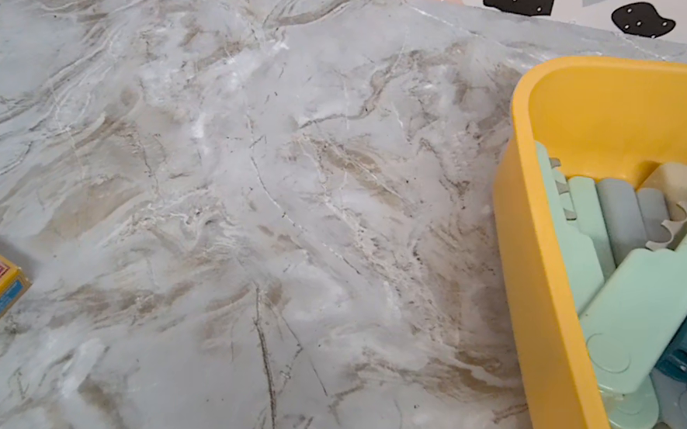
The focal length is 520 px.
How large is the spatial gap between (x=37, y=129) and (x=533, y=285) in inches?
11.86

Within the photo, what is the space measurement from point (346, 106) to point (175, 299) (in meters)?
0.177

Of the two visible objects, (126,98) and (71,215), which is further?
(126,98)

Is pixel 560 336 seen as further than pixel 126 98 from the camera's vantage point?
No

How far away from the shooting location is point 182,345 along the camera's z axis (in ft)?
0.826

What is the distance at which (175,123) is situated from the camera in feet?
1.108

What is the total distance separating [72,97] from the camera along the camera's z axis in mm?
338

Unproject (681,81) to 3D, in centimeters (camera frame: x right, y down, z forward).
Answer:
(17.8, -6.6, 31.7)

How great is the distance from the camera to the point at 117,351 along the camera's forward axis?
0.244 metres

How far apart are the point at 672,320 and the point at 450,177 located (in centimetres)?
14.3

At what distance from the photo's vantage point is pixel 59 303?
0.253 m

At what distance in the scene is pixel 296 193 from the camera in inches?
12.58

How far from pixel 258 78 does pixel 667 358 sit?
0.281 m

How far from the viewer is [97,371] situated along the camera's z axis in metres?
0.237

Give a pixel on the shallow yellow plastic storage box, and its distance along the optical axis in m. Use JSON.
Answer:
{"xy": [570, 378], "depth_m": 0.199}

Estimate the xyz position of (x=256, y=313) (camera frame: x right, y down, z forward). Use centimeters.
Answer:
(-4.7, 5.0, 26.9)

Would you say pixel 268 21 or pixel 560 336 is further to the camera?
pixel 268 21

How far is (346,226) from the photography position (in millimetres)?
311
